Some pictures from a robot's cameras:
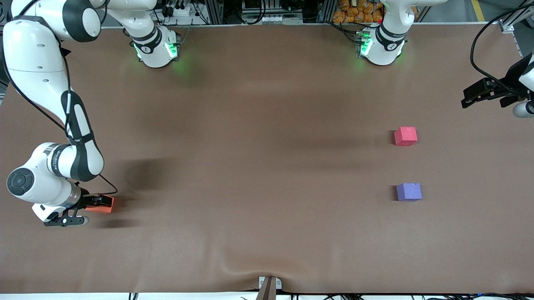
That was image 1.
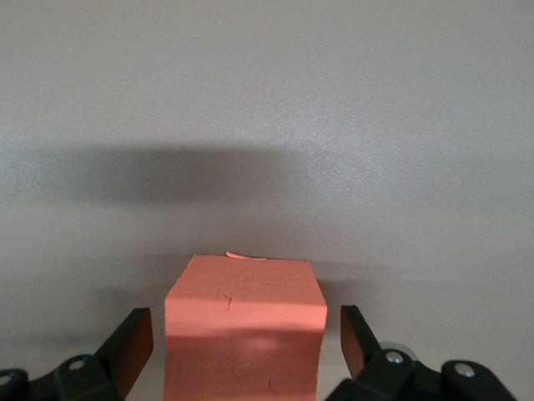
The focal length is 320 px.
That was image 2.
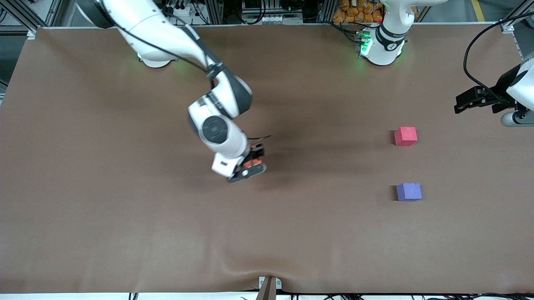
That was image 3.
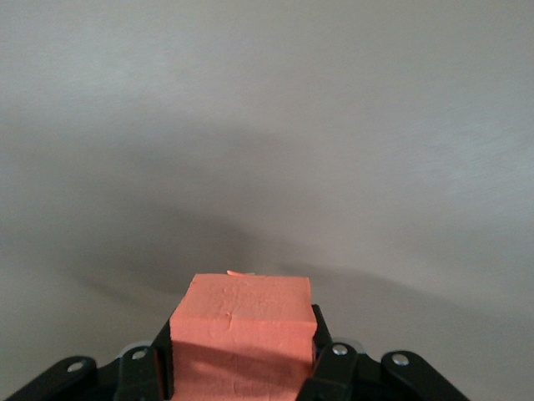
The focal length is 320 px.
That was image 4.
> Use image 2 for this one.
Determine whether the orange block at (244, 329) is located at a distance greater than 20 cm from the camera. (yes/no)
no
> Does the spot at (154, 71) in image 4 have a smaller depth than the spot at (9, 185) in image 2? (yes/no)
no
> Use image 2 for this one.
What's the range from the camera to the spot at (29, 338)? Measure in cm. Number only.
16.8
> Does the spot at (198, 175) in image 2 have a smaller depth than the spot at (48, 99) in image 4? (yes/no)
yes
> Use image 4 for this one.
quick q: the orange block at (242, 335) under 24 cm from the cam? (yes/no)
yes
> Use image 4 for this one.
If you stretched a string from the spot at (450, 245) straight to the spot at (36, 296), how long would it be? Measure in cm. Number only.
36.4
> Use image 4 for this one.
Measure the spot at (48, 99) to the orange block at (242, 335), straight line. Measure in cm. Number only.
26.7
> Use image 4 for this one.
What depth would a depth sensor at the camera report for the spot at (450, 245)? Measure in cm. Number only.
23.0
